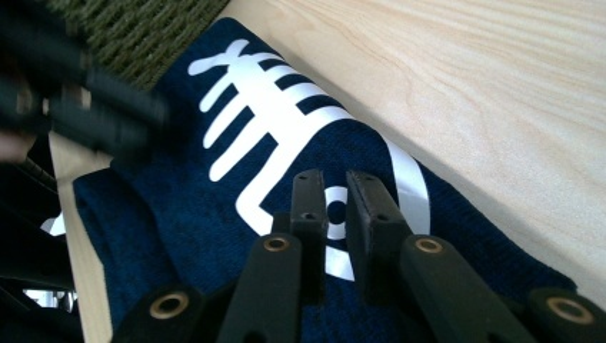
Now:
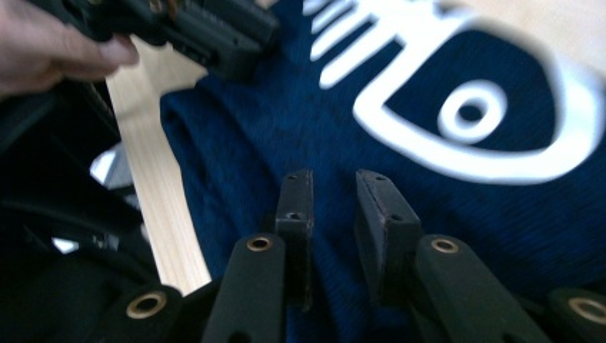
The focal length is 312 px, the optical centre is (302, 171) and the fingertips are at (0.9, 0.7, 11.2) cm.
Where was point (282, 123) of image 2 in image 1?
[181, 216]
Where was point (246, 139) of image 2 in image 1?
[156, 228]
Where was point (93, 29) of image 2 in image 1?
out of view
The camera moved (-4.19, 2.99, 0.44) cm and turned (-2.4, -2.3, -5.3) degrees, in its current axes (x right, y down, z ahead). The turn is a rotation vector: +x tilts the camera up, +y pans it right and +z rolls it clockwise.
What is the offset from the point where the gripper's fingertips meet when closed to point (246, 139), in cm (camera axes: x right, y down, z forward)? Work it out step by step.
Same point in image 1: (156, 228)
Lens distortion: small
Without the rotation = (156, 228) rotated by (2.4, 2.3, 5.3) degrees = (168, 201)
Parallax in x = 168 - 246 = -78 px
Pixels from centre = 168 - 302 = -134 px
Depth = (focal length * move right - pixels from centre * move ahead) / parallax = (312 * (-4.19) - (-134) * 0.44) / (-78) = (-1307.28 - (-58.96)) / (-78) = -1248.32 / (-78) = 16.0 cm
Right of the camera = (x - centre x) * depth / focal length = (246 - 302) * 16.0 / 312 = -2.9 cm
Down from the camera = (y - centre y) * depth / focal length = (139 - 171) * 16.0 / 312 = -1.6 cm
From the fingertips = (right, down, depth) - fingertips = (-2.9, -1.6, 16.0) - (0.9, 0.7, 11.2) = (-3.8, -2.3, 4.8) cm
Between the fingers? no
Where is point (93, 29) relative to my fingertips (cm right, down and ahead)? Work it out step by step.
Same point in image 1: out of view, so can't triangulate
Depth by eye ~ 13.8 cm
Right of the camera ~ -9.4 cm
Down from the camera ~ -6.4 cm
From the fingertips = (right, down, depth) - fingertips = (-9.4, -6.4, 13.8) - (0.9, 0.7, 11.2) = (-10.3, -7.1, 2.6) cm
Between the fingers? no
